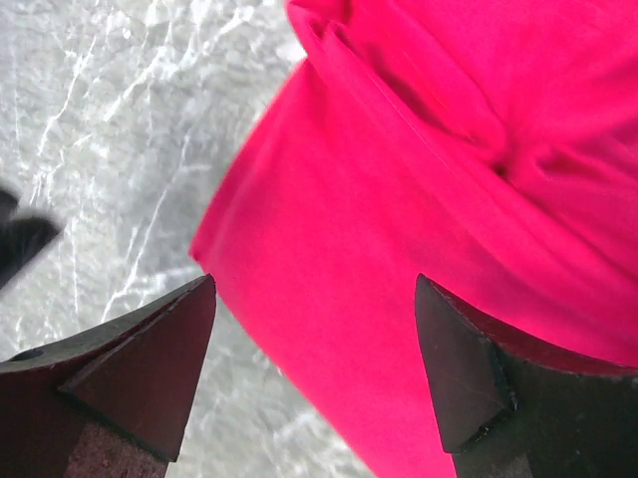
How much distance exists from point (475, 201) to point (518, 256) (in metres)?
0.03

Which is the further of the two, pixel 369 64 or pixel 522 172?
pixel 369 64

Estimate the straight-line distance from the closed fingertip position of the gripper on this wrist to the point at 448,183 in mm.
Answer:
71

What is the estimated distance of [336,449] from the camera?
26.3 centimetres

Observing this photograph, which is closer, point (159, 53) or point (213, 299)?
point (213, 299)

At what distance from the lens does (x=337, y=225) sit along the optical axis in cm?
20.9

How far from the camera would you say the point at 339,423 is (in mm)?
233

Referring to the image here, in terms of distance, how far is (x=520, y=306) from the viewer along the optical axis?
0.17m

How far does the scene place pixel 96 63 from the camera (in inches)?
11.32

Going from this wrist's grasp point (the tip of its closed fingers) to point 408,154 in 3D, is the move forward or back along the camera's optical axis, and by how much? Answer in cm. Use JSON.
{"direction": "forward", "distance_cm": 2.0}

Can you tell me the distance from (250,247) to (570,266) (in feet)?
0.54

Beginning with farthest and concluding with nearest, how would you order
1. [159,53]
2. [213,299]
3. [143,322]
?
[159,53] → [213,299] → [143,322]

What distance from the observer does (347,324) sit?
8.61 inches

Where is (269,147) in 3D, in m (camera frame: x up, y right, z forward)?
(0.049, -0.031, 0.214)

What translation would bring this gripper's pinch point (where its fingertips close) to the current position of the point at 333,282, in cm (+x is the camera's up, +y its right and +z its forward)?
(-0.7, 0.9, 7.0)

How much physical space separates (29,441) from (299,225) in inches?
6.53

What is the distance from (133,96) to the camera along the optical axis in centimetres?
27.8

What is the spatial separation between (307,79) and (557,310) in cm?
15.6

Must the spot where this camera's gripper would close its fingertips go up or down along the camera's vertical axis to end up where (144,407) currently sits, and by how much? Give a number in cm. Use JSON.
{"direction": "down", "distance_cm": 2.2}

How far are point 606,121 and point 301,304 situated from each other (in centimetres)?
16.9

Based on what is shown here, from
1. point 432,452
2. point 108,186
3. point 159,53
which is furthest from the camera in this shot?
point 108,186

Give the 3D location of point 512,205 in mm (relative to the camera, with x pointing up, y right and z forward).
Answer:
(13, 74, 156)

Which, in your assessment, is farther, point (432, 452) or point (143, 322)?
point (432, 452)

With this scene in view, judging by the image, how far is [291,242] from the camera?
22.3 centimetres

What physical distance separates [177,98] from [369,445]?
9.81 inches

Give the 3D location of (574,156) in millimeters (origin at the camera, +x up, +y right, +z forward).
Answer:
(30, 92, 144)

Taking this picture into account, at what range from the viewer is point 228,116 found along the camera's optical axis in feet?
0.80
